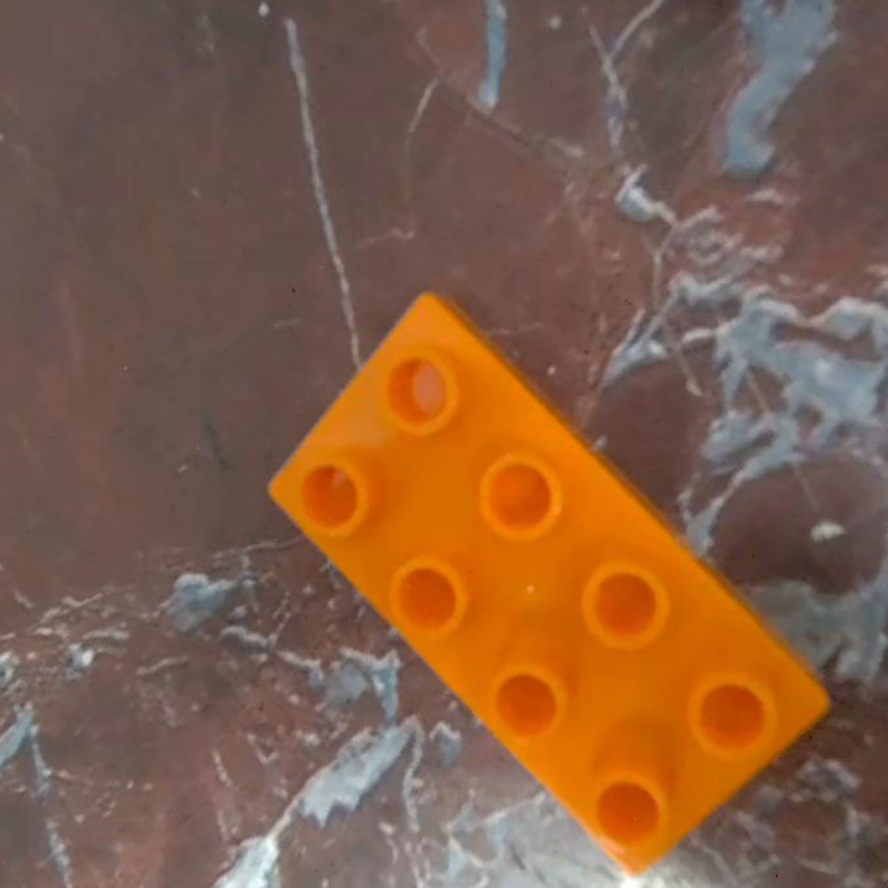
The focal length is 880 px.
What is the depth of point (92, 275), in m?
0.12
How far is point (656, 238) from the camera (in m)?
0.10
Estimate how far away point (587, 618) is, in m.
0.10
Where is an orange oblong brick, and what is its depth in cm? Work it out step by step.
Position in the image: (483, 526)
Edges: (350, 384), (735, 791)
Apparent size = √((735 − 350)² + (791 − 384)²) = 560 px
True size ≈ 6.2 cm
Depth = focal length × true size ÷ apparent size = 880 × 6.2 ÷ 560 = 9.7 cm
